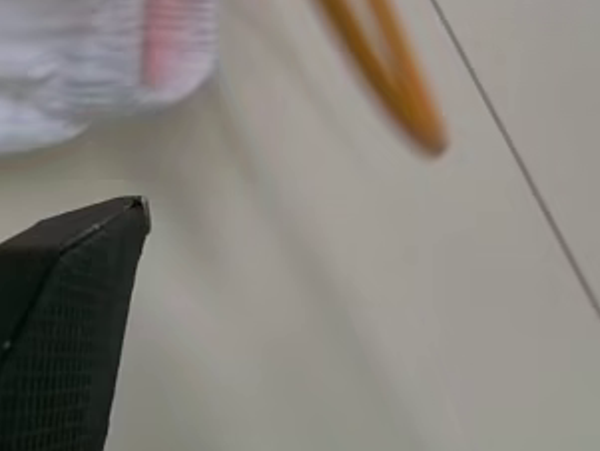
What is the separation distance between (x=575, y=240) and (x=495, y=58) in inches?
3.11

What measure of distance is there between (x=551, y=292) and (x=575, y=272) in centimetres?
2.0

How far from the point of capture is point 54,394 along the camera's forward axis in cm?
7.5

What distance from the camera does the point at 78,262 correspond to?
0.265ft

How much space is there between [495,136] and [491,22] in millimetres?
52

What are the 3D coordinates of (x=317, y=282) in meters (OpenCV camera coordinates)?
(0.006, 0.017, 0.237)

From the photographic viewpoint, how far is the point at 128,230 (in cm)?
9.8

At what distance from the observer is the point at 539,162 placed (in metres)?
0.31

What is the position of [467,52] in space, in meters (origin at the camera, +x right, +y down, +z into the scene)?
(0.066, -0.068, 0.301)

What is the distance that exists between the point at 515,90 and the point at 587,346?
4.06 inches

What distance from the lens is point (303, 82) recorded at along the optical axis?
24.9cm

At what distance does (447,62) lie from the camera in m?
0.29

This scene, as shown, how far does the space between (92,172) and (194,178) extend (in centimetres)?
3.1

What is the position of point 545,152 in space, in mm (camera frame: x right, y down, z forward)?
(100, -29, 311)

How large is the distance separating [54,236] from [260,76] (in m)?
0.16

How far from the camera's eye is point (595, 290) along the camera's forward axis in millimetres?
306

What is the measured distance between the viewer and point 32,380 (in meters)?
0.07

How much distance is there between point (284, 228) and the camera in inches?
9.22
